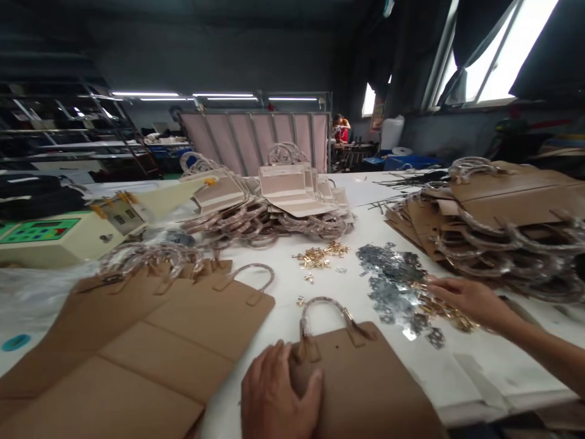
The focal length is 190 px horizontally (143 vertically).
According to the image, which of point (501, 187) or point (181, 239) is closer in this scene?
point (501, 187)

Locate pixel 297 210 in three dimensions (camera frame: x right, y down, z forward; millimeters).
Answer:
(23, -43, 671)

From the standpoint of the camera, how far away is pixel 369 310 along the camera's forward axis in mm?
400

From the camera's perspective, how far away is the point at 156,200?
89.1 centimetres

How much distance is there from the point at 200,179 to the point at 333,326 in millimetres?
798

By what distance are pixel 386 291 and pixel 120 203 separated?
96.7 centimetres

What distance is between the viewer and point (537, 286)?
35.4 cm

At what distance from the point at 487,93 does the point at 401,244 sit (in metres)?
3.123

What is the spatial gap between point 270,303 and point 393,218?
625mm

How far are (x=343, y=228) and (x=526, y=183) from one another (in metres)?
0.552

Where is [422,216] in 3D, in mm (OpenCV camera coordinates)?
(469, -12, 623)

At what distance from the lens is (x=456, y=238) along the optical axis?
0.452 meters

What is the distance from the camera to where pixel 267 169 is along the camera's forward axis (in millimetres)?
747

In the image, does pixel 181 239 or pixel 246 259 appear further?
pixel 181 239

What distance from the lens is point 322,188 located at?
0.902m

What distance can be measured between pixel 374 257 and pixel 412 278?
0.420 ft

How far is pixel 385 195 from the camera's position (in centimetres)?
105.2

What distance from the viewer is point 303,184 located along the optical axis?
82.0cm

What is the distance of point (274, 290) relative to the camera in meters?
0.499

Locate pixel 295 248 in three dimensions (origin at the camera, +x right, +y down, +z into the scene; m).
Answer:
(0.015, 0.133, 0.665)
